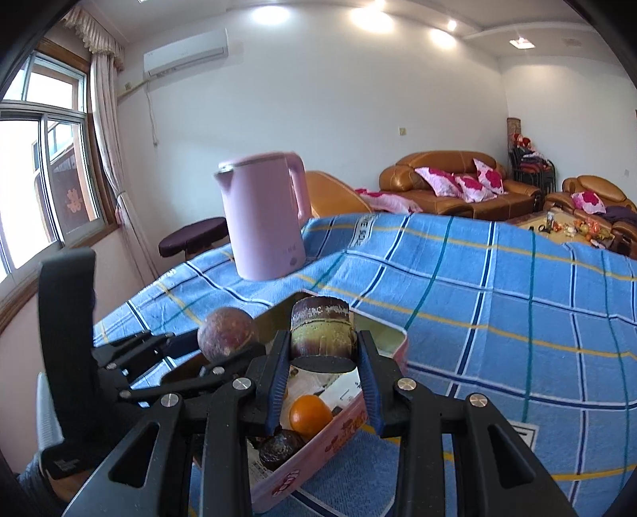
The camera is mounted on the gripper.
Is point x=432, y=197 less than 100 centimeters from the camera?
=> no
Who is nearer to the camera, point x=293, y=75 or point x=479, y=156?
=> point x=293, y=75
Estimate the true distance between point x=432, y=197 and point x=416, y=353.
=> ~198 centimeters
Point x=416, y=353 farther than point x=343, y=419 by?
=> By about 8 centimeters.
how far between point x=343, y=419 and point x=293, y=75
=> Estimated: 256 centimeters.
